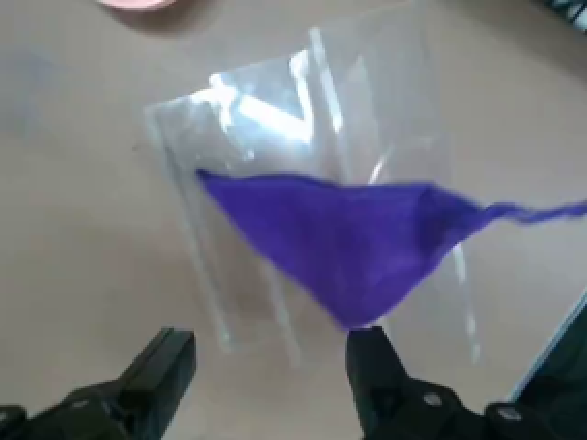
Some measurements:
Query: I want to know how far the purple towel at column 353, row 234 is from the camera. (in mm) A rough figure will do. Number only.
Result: 283
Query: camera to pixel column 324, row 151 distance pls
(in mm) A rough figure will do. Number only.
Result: 399
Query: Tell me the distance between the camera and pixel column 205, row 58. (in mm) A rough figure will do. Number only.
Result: 371
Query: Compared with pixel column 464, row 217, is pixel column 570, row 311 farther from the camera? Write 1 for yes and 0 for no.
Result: 1
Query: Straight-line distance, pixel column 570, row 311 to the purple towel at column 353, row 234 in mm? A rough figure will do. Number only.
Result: 381
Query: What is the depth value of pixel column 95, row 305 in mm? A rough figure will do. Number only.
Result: 422
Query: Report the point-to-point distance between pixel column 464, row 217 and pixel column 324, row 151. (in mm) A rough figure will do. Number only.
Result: 204
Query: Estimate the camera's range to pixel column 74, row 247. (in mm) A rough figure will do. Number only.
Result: 406
